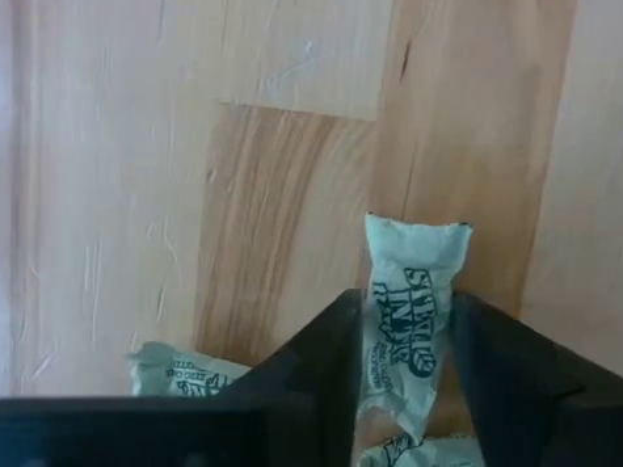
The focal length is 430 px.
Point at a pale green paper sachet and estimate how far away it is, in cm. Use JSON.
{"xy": [416, 251], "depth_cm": 9.5}
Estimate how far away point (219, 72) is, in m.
0.109
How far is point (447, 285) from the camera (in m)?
0.097
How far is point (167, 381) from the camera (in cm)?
11.0
